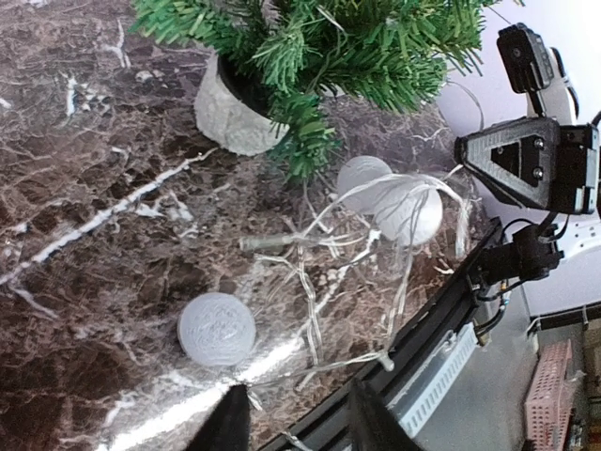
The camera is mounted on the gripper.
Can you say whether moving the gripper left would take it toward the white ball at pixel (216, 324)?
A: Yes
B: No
A: Yes
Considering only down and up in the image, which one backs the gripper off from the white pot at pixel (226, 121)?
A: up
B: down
B: down
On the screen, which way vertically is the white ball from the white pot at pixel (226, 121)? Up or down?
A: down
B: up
A: down
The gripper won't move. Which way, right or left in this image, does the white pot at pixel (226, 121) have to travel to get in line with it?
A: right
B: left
A: right
